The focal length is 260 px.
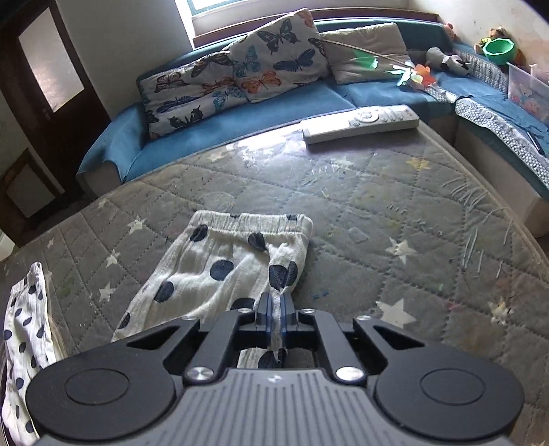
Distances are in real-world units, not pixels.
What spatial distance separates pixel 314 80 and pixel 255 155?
1.252 metres

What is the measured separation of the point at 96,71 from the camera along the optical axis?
1165 mm

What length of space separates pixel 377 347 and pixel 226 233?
16.3cm

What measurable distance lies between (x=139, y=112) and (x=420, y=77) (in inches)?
62.21

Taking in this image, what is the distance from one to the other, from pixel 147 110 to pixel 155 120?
13.1 centimetres

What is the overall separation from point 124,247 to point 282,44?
4.682 feet

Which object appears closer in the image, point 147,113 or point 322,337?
point 322,337

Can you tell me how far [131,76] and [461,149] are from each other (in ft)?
6.777

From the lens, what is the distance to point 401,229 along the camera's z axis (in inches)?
7.50

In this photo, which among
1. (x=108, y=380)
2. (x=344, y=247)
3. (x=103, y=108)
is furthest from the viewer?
(x=103, y=108)

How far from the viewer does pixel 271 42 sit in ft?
3.698

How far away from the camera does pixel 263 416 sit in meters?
0.043

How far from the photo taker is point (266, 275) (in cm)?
17.5

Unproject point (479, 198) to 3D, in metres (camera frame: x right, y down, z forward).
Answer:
(0.196, -0.038, 0.185)

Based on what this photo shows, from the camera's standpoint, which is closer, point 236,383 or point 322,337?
point 236,383

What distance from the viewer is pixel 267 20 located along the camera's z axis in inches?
50.04

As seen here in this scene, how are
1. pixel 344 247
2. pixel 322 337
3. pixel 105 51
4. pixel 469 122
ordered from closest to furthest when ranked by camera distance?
1. pixel 322 337
2. pixel 344 247
3. pixel 469 122
4. pixel 105 51

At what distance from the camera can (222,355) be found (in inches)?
2.52

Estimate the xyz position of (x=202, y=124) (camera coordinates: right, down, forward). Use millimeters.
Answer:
(-371, -583, 1175)

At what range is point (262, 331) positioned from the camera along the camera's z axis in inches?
3.47

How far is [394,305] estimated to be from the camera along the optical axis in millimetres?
155

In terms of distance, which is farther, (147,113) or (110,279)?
(147,113)

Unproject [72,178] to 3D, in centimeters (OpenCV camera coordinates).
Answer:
(-188.1, -55.6, 177.2)
